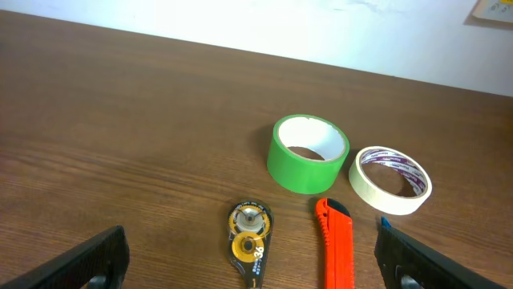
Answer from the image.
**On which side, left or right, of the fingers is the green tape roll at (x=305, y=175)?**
Right

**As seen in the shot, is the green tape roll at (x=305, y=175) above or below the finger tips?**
Above

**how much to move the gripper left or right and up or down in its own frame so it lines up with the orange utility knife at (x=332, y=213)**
79 mm to the right, 104 mm down

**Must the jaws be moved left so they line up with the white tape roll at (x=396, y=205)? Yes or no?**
No

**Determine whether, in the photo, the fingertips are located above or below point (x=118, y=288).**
Above

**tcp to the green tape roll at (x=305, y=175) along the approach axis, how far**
About 170 mm

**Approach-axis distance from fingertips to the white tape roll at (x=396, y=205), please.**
About 160 mm

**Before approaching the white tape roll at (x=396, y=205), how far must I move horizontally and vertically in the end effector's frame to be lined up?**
155 mm to the right, 108 mm down

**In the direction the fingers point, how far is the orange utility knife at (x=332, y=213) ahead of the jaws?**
About 142 mm

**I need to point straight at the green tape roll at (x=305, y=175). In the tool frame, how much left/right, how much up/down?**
54 mm to the right, 77 mm down

